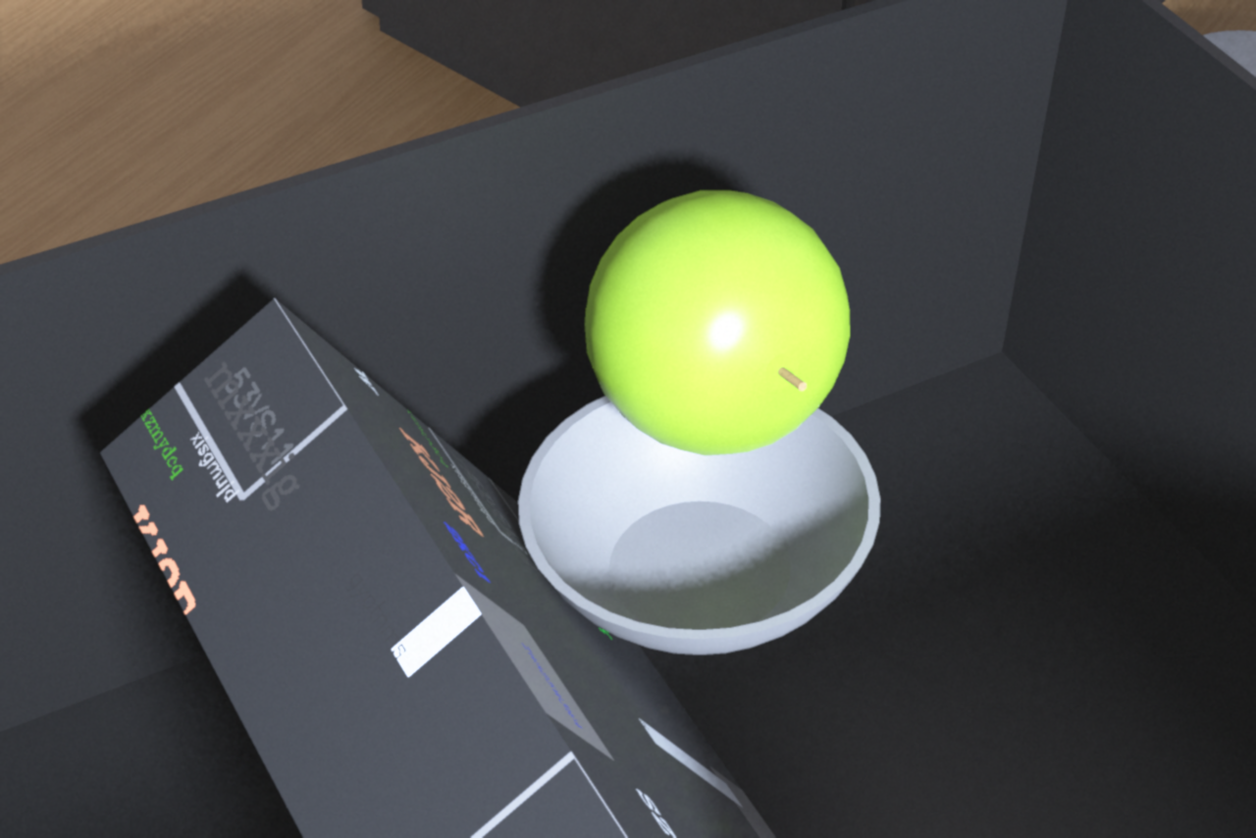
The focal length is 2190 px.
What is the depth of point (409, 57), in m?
0.920
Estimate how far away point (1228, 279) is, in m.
0.660
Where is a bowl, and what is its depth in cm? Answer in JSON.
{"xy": [697, 530], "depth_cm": 62.9}
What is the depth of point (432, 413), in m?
0.663
